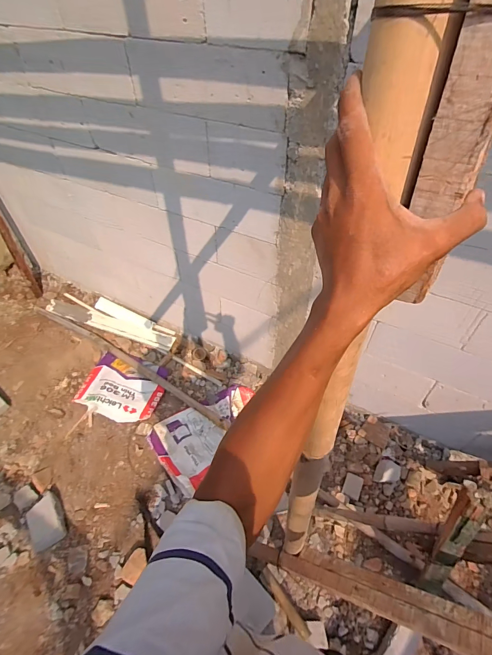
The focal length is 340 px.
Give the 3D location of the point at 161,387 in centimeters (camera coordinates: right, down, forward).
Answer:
(-45.5, 32.7, 186.0)

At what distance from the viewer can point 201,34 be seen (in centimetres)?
101.1

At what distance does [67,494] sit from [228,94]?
1.745 meters

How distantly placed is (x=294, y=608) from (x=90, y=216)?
203.9 centimetres

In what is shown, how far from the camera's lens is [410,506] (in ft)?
5.009

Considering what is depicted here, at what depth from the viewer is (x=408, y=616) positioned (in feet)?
2.705

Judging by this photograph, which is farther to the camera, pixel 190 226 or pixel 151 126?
pixel 190 226

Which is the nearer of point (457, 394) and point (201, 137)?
point (201, 137)

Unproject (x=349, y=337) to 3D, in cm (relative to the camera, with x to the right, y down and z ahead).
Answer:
(8.1, 0.8, 27.0)

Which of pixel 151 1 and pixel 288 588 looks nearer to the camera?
pixel 151 1

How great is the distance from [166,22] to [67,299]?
1821 millimetres

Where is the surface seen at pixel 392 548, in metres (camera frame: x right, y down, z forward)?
(0.578, 0.877, 1.357)

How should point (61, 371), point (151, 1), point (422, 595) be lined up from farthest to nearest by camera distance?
point (61, 371) > point (151, 1) > point (422, 595)

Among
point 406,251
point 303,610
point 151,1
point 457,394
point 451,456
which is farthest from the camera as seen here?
point 451,456

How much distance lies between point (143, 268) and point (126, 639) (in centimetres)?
188.6

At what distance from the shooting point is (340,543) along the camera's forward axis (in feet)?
4.644

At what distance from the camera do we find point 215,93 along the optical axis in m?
1.113

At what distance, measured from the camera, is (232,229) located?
145.1 centimetres

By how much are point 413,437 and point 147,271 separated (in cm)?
166.0

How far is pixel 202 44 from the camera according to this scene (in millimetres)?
1029

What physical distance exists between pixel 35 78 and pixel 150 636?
74.96 inches

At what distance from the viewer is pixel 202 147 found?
1.269 m

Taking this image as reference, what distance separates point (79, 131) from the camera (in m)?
1.514
